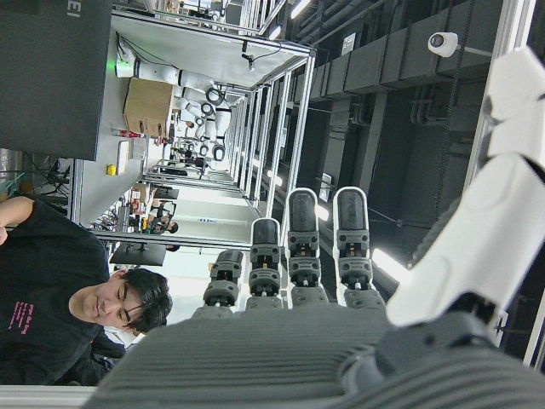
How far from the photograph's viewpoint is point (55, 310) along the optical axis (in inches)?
45.10

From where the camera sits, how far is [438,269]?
0.159 metres

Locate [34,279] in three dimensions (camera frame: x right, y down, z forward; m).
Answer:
(-0.694, 0.211, 1.143)

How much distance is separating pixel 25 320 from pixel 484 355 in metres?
1.264

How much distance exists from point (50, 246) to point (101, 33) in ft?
2.649

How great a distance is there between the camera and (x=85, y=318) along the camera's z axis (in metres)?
1.143

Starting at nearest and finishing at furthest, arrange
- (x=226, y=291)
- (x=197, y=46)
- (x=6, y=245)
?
(x=226, y=291), (x=6, y=245), (x=197, y=46)

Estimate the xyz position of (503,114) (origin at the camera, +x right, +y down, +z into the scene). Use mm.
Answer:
(98, -40, 168)

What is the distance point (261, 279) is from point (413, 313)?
0.295 feet

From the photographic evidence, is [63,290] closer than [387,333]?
No

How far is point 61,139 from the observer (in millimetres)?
632

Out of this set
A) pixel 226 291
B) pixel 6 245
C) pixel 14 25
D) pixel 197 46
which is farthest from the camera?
pixel 197 46

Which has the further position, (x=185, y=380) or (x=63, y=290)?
(x=63, y=290)

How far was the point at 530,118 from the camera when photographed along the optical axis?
15.7 cm

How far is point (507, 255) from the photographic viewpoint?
0.483ft

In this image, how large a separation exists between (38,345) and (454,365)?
1.260 metres

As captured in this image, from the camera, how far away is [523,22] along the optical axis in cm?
64.4

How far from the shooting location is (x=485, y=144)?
0.570 ft

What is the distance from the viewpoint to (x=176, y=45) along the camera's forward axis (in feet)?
8.097

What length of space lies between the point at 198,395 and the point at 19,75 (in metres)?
0.662

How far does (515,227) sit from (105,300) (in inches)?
45.04

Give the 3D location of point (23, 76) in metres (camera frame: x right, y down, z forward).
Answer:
(-0.393, -0.206, 0.618)

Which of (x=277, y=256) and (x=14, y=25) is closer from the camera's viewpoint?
(x=277, y=256)
